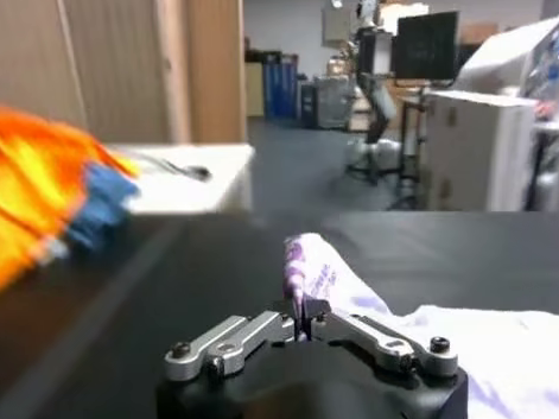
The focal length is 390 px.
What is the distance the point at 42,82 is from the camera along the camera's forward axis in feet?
6.259

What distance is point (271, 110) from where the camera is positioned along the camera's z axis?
765.0 cm

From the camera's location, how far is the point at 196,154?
1093 millimetres

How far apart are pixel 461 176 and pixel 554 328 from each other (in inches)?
51.97

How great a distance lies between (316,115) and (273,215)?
6.013 metres

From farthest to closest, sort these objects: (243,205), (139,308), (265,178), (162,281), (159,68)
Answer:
(265,178) > (159,68) > (243,205) > (162,281) > (139,308)

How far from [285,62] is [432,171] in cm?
605.8

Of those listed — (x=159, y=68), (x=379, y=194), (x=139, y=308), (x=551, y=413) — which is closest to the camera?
(x=551, y=413)

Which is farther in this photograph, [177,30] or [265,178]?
[265,178]

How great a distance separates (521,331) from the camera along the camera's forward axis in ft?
0.999

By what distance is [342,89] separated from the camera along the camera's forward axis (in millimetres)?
6033

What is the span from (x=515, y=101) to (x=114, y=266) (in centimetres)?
131.5

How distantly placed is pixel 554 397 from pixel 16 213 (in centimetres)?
57.2

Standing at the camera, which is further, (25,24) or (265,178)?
(265,178)

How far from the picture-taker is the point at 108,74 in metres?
1.860

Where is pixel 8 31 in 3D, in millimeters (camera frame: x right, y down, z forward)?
(-1269, -834, 1825)

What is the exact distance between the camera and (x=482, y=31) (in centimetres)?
625.5

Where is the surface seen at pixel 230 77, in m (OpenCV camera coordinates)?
(-0.248, -0.671, 1.990)

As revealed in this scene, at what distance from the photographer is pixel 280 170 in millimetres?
4046

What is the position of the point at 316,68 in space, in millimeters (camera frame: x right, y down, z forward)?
(696, -2670, 7372)

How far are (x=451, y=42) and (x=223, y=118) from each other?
123.2 cm

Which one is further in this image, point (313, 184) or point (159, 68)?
point (313, 184)

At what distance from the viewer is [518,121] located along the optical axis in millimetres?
1194
